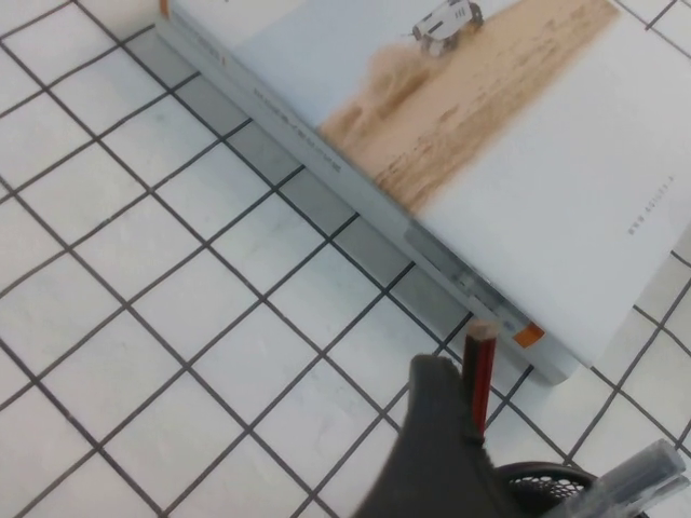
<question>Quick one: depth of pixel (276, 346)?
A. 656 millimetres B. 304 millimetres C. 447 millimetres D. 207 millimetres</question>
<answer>B.</answer>
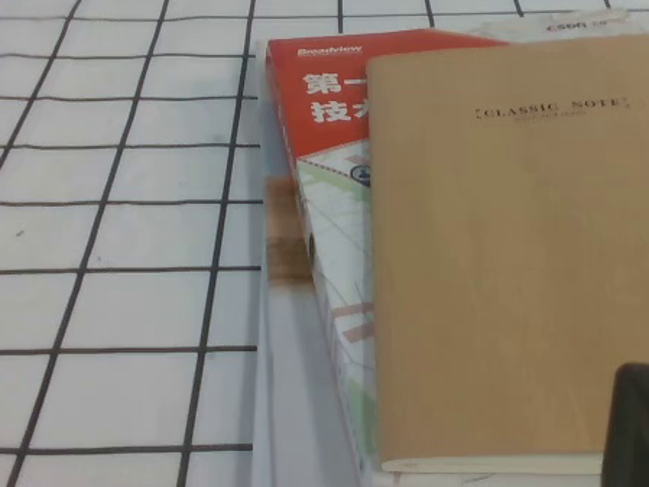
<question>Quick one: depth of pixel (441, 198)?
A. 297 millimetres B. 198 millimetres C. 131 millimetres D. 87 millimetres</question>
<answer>A.</answer>
